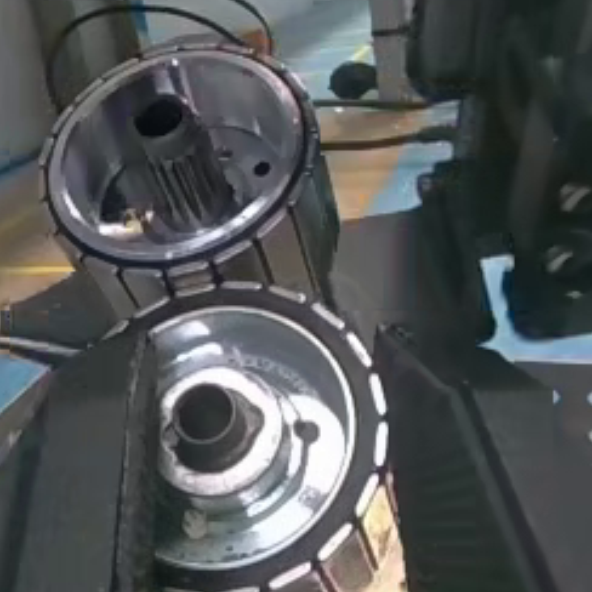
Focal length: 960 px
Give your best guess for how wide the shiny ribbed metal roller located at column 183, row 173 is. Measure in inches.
I'd estimate 1.3 in.
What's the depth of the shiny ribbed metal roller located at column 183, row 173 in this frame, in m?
Looks like 0.108 m.
